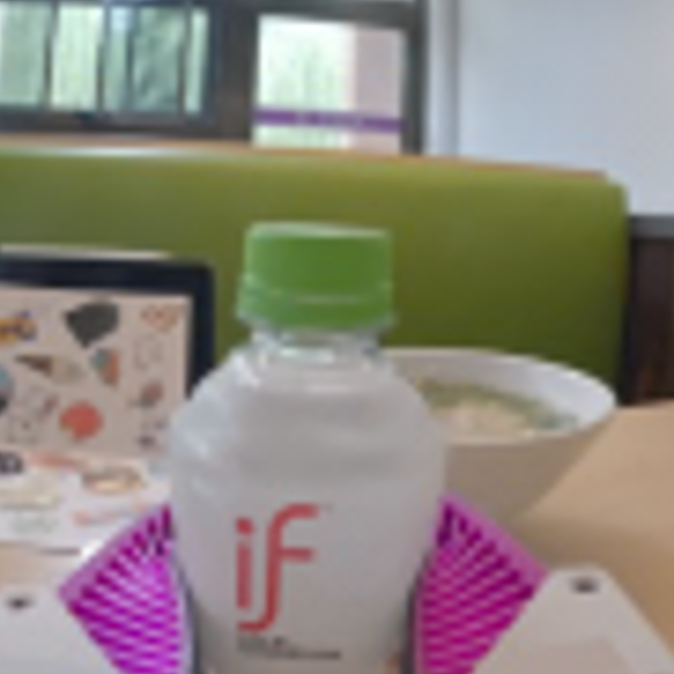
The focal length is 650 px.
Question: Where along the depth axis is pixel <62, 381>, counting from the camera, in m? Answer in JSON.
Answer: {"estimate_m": 0.509}

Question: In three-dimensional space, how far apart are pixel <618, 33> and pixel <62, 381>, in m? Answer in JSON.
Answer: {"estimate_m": 1.773}

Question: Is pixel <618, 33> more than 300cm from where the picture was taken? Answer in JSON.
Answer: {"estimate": false}

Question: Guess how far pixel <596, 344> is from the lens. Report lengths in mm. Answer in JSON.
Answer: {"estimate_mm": 1263}

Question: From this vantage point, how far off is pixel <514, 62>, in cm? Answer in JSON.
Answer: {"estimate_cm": 225.4}

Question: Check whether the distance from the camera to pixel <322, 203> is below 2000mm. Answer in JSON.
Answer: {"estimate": true}

